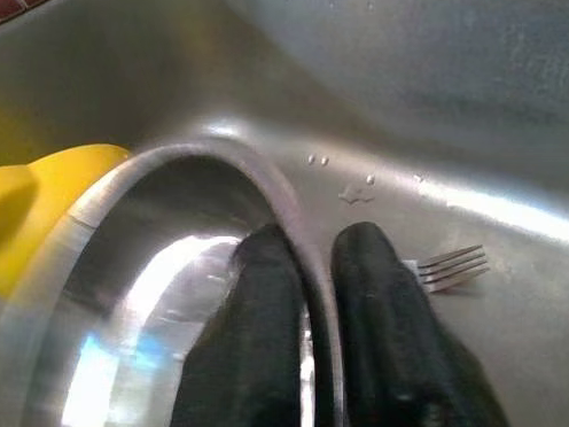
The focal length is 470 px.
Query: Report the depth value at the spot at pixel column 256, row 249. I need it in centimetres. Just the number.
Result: 8.5
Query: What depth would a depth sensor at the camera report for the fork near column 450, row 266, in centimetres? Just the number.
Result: 26.6
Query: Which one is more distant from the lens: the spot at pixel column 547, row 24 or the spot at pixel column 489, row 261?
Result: spot at pixel column 489, row 261
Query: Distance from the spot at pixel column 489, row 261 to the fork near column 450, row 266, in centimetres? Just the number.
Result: 2.2
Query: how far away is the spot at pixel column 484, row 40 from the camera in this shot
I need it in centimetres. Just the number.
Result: 21.3
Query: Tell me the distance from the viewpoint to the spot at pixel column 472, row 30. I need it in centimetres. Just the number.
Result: 21.4
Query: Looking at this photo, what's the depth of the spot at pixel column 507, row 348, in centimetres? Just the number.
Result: 23.3
